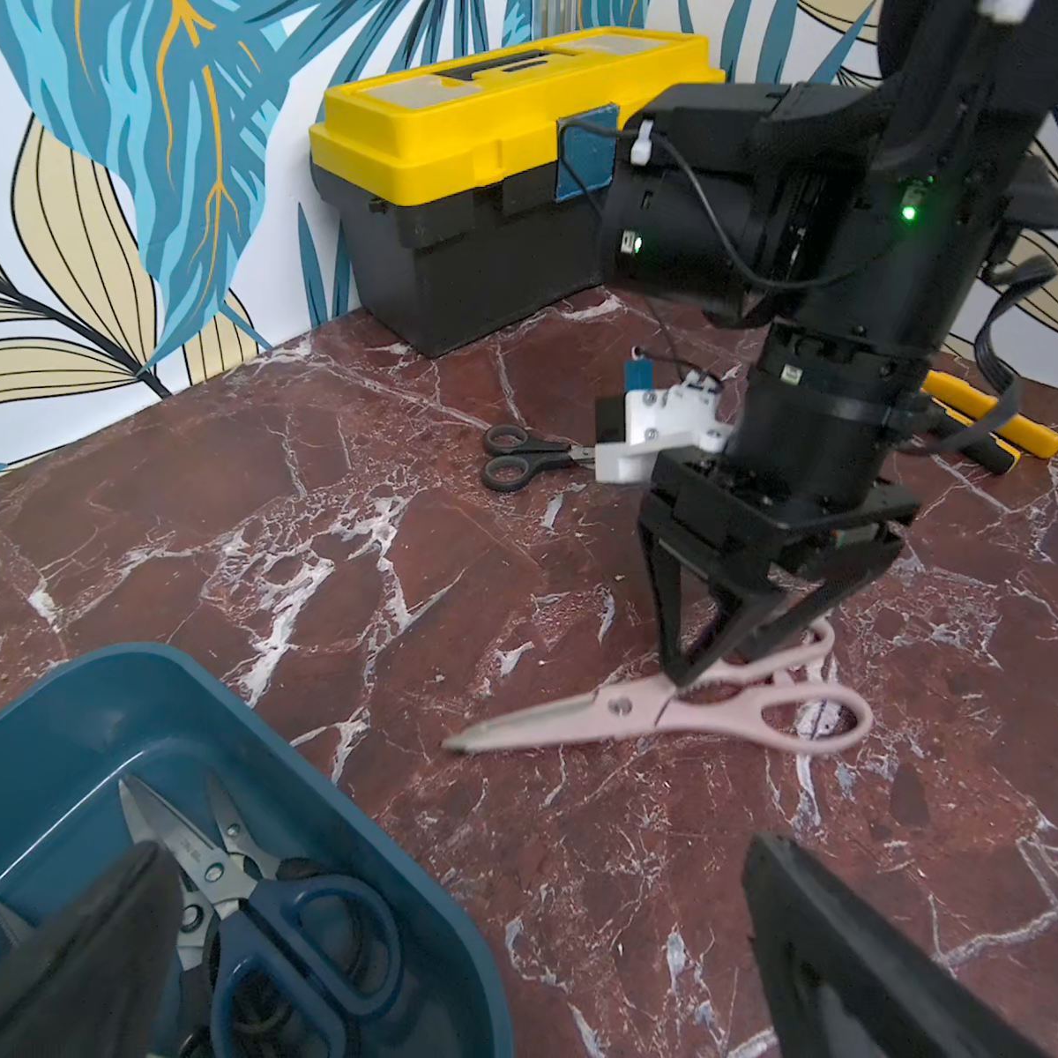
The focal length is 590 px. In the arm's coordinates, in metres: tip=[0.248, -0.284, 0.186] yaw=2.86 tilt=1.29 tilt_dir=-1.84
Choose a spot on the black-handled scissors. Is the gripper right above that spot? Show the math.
Black-handled scissors: pixel (523, 453)
Where the gripper would land: (478, 1014)
Error right in the image ≈ 0.040 m
Error up in the image ≈ 0.316 m
Image right, in the arm's axes = (cos(yaw), sin(yaw)) = (cos(2.86), sin(2.86)) = (-0.961, 0.278)
Image up, in the arm's axes = (-sin(yaw), cos(yaw)) = (-0.278, -0.961)
Move = error right · image right + error up · image up = 0.040 · (-0.961, 0.278) + 0.316 · (-0.278, -0.961) = (-0.126, -0.293) m
New position = tip + move = (0.248, -0.284) + (-0.126, -0.293) = (0.122, -0.577) m
Distance to move = √((-0.126)² + (-0.293)²) = 0.319 m
Lined up (within 0.02 m)? 0.319 ≥ 0.02, so no
